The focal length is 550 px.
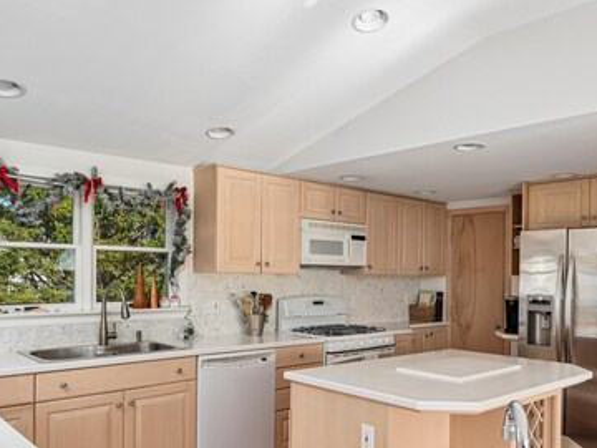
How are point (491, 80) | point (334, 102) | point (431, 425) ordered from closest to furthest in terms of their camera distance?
point (431, 425) → point (491, 80) → point (334, 102)

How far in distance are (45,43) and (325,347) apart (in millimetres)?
2616

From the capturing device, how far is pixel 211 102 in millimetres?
3284

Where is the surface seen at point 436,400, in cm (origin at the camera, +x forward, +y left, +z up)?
(191, -50, -64)

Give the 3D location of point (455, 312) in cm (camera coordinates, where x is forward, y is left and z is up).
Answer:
(557, -163, -92)

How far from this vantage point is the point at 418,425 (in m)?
2.24

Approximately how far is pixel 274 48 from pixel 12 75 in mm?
1239

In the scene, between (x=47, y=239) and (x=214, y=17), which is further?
(x=47, y=239)

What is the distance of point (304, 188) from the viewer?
447 cm

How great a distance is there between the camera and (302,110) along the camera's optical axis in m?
3.52

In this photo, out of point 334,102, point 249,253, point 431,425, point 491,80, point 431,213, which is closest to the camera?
point 431,425

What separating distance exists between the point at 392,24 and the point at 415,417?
183cm

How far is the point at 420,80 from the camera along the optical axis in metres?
3.20

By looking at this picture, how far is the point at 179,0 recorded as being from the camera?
95.7 inches

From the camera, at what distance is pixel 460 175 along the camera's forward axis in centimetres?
407

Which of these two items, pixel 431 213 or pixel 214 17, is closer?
pixel 214 17

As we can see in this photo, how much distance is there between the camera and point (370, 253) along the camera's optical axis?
4938mm

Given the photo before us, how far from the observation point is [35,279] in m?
3.59

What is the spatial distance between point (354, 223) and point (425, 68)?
190cm

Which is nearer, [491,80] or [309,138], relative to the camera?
[491,80]

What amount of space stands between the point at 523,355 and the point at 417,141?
196cm

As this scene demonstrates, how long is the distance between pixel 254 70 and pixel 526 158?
5.77ft

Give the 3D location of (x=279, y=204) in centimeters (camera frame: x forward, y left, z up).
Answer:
(430, 14, 14)
